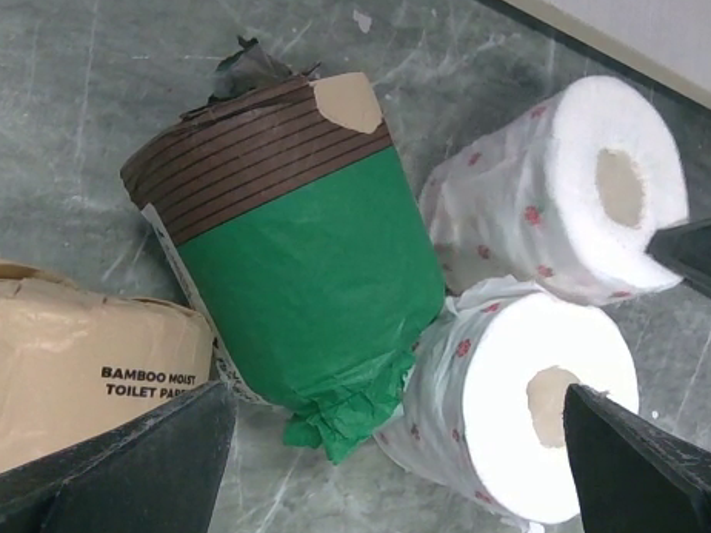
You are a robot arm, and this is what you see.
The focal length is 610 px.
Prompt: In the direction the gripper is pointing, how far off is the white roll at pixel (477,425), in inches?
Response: 2.1 inches

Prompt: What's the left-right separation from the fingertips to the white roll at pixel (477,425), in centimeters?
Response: 2.3 centimeters to the right

